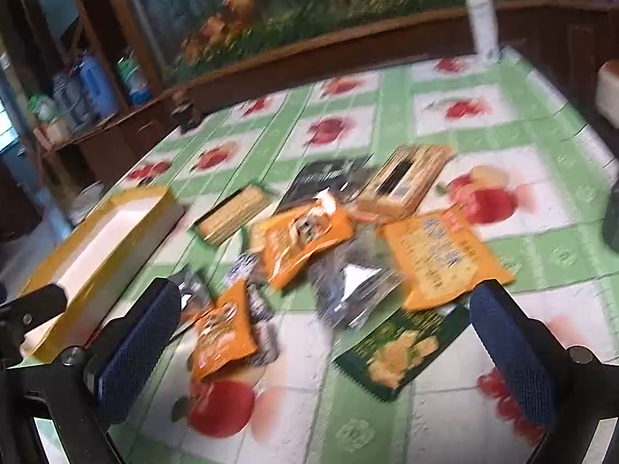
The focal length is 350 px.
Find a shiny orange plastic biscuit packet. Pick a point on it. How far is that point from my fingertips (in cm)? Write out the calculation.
Where the fingertips would meet: at (326, 277), depth ≈ 12.9 cm
Shiny orange plastic biscuit packet: at (297, 234), depth ≈ 29.8 cm
Forward = object depth − fingertip depth = 29.8 − 12.9 = 16.9 cm
Right of the fingertips ≈ -2.4 cm
Down from the fingertips ≈ 0.9 cm
Total distance = √(forward² + right² + down²) = √(16.9² + (-2.4)² + 0.9²) = 17.1 cm
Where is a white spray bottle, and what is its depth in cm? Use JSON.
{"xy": [479, 3], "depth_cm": 50.7}
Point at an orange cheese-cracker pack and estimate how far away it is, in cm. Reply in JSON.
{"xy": [442, 262], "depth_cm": 23.9}
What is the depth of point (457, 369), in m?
0.188
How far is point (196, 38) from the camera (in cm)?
142.1
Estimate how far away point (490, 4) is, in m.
0.507
